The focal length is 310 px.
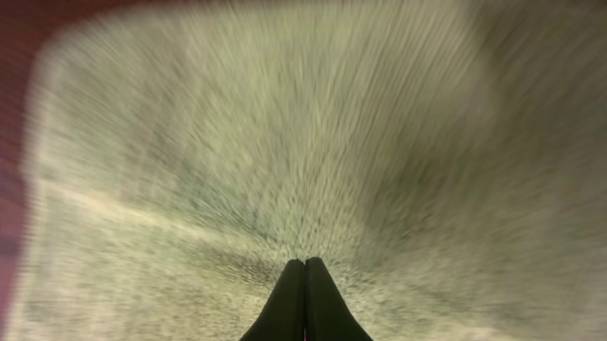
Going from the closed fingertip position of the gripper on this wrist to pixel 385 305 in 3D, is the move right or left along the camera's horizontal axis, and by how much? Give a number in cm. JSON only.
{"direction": "right", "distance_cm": 4.4}

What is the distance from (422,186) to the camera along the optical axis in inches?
5.91

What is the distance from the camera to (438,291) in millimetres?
155

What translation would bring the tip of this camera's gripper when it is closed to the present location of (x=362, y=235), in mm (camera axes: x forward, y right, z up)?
(59, 31, 2)

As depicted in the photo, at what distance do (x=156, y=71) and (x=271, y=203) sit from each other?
0.087 m

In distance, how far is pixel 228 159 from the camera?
0.153m

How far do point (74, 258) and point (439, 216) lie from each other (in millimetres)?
192

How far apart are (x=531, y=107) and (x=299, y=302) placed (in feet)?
0.477

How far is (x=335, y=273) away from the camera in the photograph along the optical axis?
157 mm

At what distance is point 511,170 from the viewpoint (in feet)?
0.483

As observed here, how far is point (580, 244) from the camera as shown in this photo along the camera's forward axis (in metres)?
0.149

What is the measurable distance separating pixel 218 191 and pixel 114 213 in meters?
0.058

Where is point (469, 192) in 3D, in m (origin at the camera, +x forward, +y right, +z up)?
(0.149, 0.083, -0.011)

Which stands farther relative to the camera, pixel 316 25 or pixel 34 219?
pixel 34 219

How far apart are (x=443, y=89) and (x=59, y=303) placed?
0.757 feet

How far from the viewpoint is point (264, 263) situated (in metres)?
0.158

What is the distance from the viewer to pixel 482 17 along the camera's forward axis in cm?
14.1

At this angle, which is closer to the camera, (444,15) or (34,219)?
(444,15)

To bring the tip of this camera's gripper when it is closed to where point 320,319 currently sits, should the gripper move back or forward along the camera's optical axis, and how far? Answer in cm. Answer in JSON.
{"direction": "back", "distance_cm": 3.4}

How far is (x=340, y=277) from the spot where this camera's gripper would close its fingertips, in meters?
0.068

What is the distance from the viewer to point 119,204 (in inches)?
6.26

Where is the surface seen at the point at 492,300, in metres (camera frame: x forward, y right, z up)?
(0.154, 0.097, -0.067)

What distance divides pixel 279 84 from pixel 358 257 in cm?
9.4

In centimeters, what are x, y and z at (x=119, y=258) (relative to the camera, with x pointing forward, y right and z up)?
(16.2, -9.6, -4.7)
